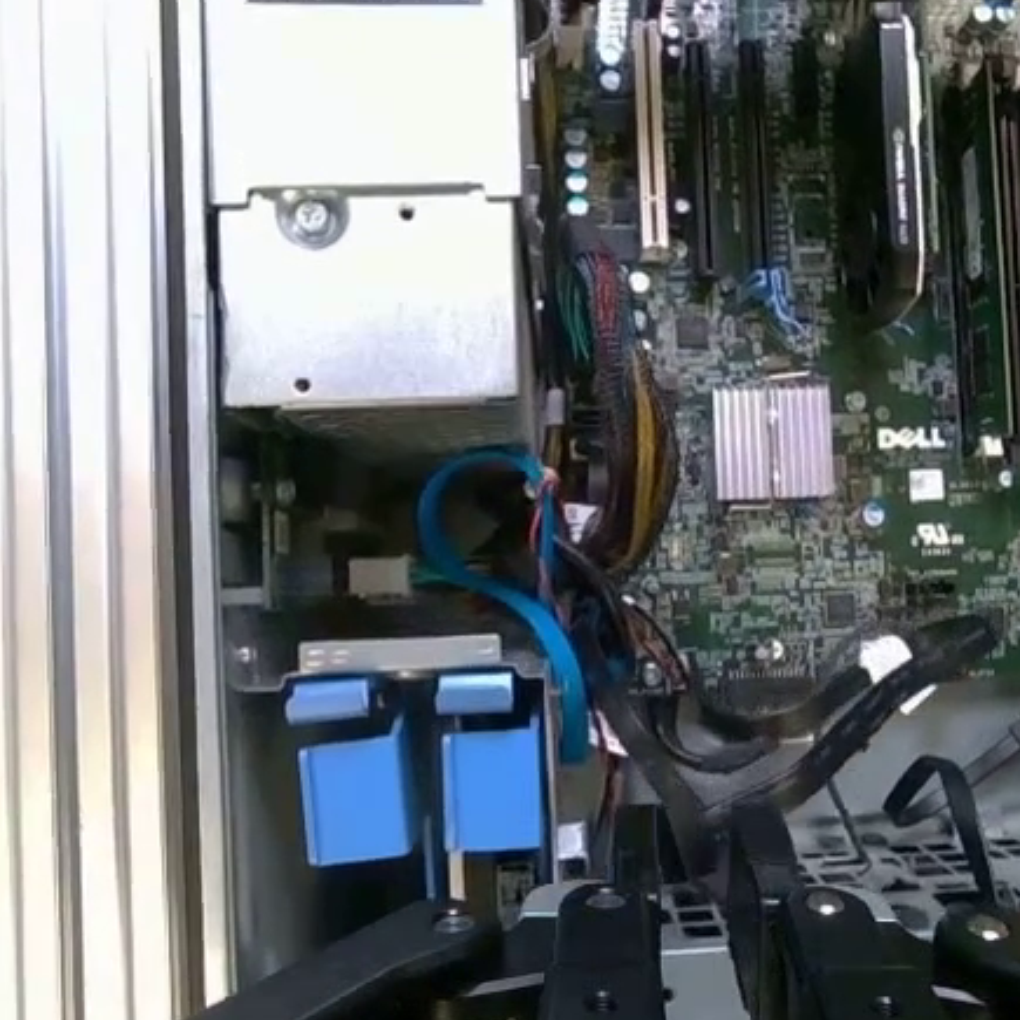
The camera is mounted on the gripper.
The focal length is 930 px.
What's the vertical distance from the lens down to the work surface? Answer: ~35.6 cm.
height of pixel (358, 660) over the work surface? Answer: ~15.2 cm.
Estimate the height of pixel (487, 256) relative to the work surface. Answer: ~16.1 cm.
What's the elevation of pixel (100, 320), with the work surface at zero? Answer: ~0.0 cm.
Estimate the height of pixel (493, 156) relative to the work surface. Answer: ~16.2 cm.
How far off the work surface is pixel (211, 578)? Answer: ~16.5 cm.
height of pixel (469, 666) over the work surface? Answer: ~15.1 cm.
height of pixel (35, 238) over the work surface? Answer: ~0.0 cm.
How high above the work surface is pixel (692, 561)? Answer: ~1.6 cm.
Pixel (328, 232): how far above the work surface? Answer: ~16.1 cm.
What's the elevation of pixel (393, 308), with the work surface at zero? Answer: ~16.2 cm.
